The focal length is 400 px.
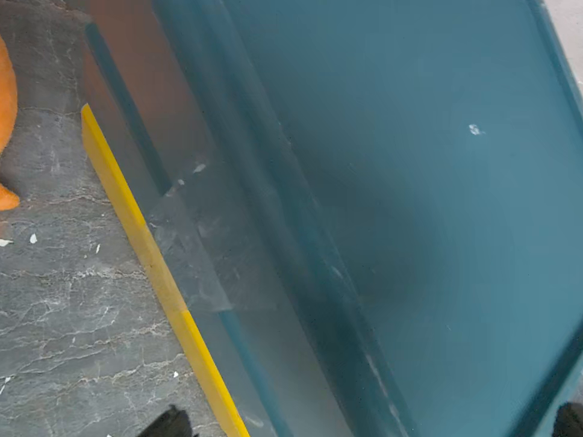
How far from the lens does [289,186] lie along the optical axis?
0.11m

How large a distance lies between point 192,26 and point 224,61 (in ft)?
0.04

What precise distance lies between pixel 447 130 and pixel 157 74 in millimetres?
97

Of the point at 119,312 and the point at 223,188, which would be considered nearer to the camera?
the point at 223,188

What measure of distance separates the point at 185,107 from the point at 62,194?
21.1 centimetres

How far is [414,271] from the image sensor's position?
0.411 feet

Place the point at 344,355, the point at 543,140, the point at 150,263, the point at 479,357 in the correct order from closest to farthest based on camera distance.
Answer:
the point at 344,355, the point at 479,357, the point at 543,140, the point at 150,263

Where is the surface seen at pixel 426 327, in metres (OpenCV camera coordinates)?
(0.043, 0.032, 0.123)

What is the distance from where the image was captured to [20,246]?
0.930 feet

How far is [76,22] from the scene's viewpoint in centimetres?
31.8

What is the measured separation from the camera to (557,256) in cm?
15.6

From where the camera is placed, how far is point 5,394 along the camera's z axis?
10.58 inches

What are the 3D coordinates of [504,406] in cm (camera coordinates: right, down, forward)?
(7.3, 6.1, 12.9)

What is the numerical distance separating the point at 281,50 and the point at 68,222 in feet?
0.74

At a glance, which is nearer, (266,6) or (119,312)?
(266,6)

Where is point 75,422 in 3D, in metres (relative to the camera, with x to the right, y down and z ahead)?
(-0.124, 0.114, 0.278)

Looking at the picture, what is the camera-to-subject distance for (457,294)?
131 millimetres

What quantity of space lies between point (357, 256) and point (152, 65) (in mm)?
80

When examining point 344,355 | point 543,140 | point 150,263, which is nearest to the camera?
point 344,355

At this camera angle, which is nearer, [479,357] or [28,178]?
[479,357]

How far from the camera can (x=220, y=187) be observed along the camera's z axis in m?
0.12

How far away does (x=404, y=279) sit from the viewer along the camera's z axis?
0.12 m
